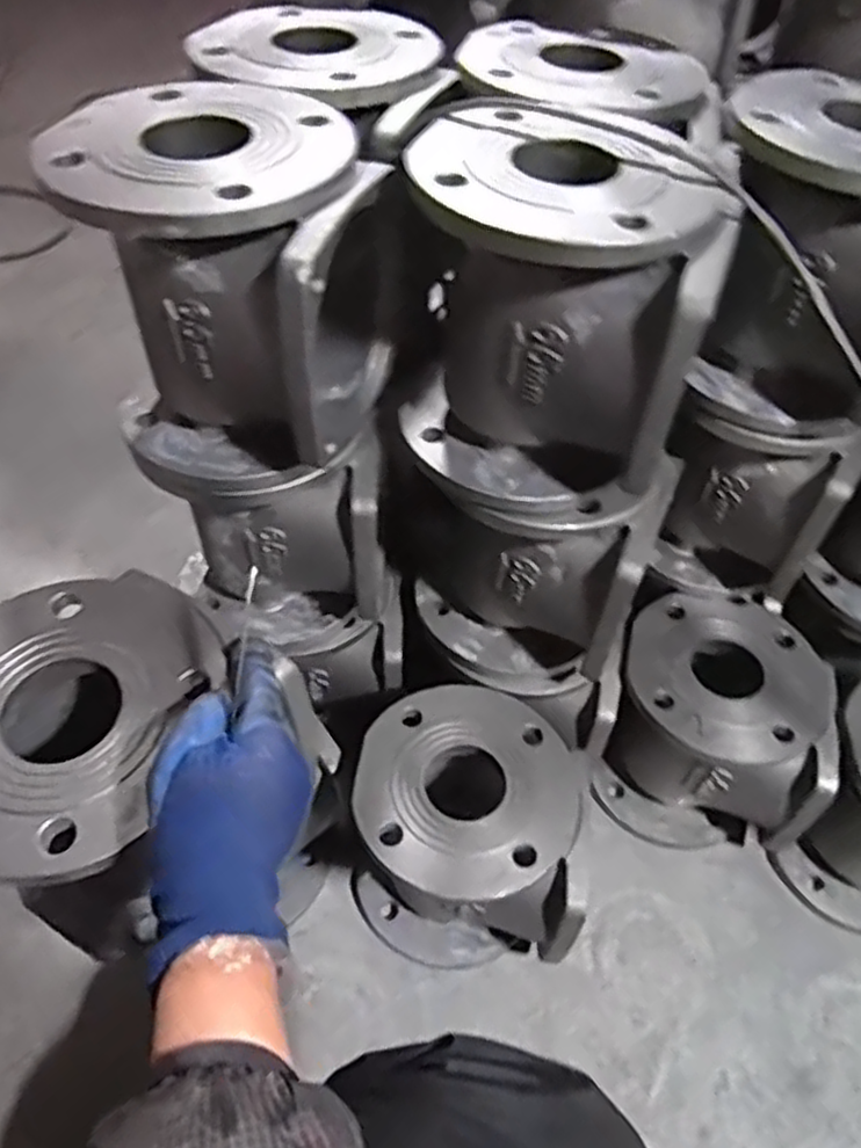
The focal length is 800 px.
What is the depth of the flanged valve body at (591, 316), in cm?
52.5
